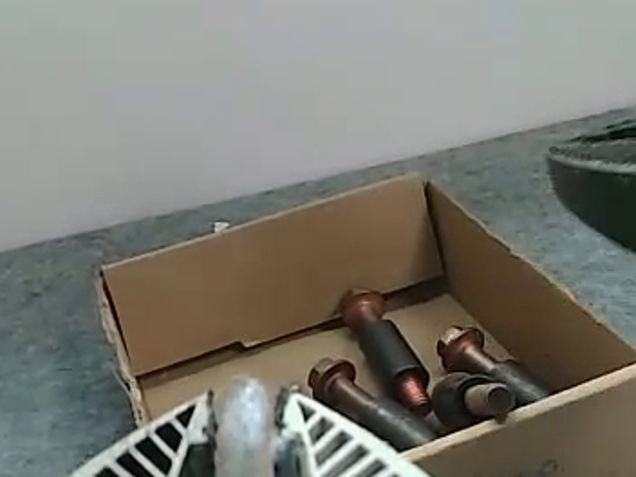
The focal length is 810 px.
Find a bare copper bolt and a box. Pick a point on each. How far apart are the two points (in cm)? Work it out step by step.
Bare copper bolt: pixel (394, 362), depth ≈ 31.9 cm
Box: pixel (210, 309), depth ≈ 35.3 cm
Offset across the image ≈ 7.7 cm
Depth offset = 35.3 - 31.9 = 3.4 cm
Distance = √(offset across the image² + depth offset²) = √(7.7² + 3.4²) = 8.4 cm
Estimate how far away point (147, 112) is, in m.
0.458
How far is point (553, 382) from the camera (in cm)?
31.0
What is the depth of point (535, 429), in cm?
24.4
